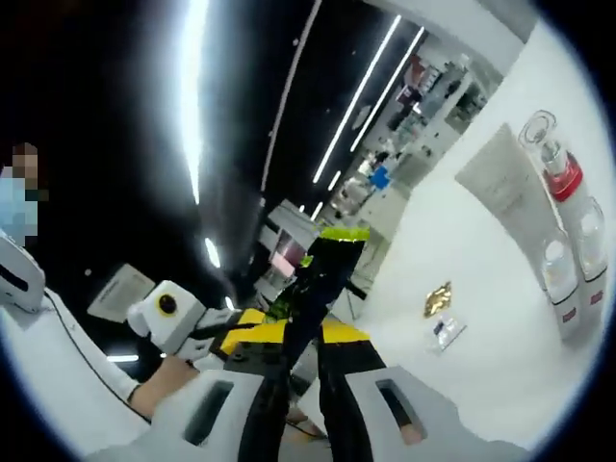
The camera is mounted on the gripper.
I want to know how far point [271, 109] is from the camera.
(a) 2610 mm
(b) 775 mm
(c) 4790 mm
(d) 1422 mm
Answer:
(a)
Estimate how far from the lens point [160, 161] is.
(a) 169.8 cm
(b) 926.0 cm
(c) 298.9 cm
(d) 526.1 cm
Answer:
(a)
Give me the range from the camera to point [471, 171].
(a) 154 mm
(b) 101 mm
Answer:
(b)
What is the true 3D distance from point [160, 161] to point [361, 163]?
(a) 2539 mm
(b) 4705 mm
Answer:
(b)
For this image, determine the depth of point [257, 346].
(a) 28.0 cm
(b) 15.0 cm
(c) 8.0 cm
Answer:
(c)
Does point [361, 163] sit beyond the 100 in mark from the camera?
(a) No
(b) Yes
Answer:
(b)
